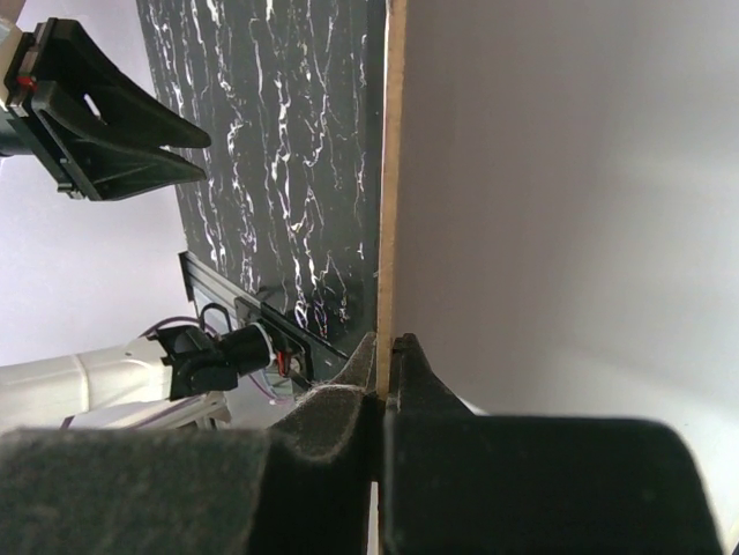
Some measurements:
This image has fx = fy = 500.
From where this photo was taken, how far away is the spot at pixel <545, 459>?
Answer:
Around 0.03 m
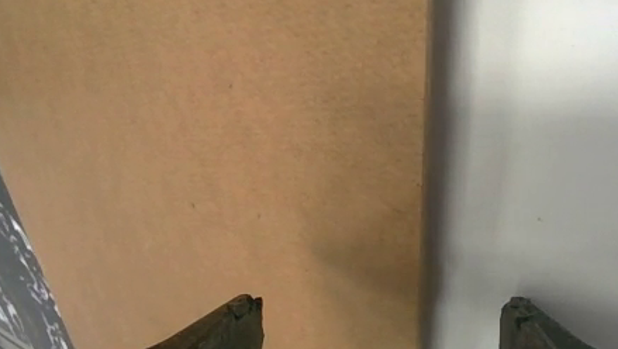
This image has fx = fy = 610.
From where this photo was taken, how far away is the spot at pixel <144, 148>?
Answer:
Around 0.23 m
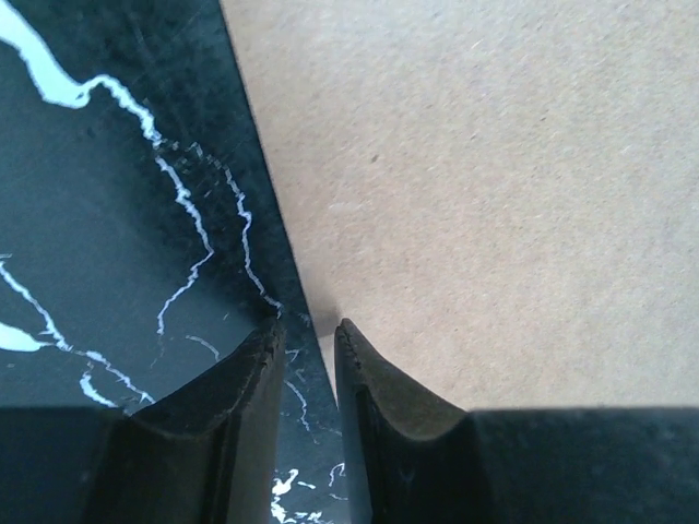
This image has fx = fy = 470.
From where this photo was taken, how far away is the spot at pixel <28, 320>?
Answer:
Around 0.12 m
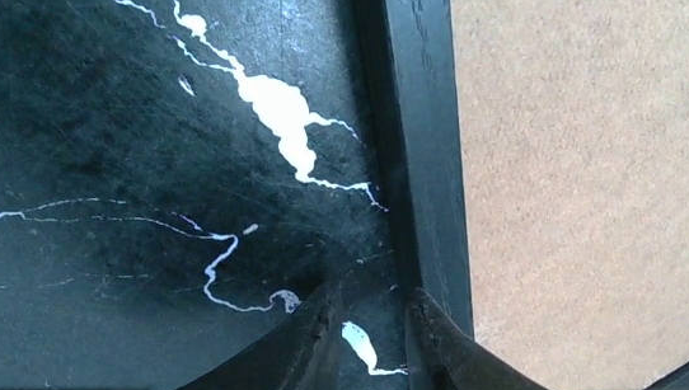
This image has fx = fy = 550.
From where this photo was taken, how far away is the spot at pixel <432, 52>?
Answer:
Around 0.12 m
